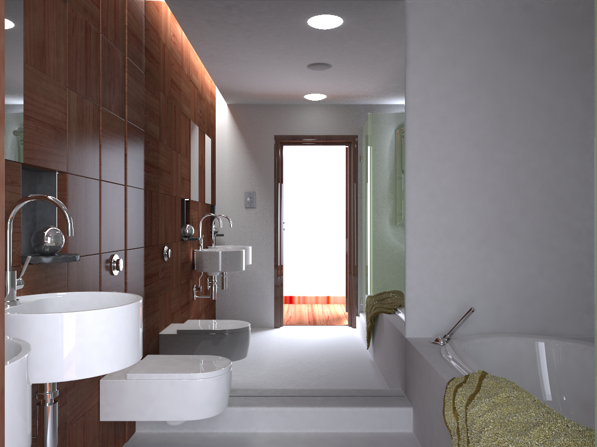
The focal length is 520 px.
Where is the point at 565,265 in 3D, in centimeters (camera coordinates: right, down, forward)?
(148, 23, 287)

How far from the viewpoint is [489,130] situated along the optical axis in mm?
2867

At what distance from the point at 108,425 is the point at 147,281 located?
31.0 inches

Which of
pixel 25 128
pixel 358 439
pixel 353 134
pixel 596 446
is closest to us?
pixel 596 446

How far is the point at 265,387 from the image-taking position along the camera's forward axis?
2845 millimetres

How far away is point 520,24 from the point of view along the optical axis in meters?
2.87

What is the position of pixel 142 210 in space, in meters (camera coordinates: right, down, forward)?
(-0.85, -0.07, 2.80)

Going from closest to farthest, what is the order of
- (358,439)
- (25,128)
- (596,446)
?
1. (596,446)
2. (25,128)
3. (358,439)

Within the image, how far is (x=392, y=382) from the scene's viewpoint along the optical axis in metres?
2.84

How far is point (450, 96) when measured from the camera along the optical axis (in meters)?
2.87

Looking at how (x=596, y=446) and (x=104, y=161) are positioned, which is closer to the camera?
(x=596, y=446)

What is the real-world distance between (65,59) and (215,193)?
111 cm

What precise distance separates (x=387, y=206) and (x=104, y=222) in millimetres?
1461

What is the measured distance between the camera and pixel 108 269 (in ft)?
7.62

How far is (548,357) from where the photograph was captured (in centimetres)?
266

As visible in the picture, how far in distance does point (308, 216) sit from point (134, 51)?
1248mm

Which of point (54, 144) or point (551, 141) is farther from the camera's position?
point (551, 141)

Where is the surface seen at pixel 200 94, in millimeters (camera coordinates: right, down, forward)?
(-538, -711, 2846)

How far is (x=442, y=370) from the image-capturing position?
7.29 ft

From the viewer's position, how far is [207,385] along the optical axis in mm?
2239

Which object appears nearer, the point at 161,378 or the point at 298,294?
the point at 161,378

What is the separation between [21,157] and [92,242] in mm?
628

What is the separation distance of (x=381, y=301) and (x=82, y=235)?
1582 mm
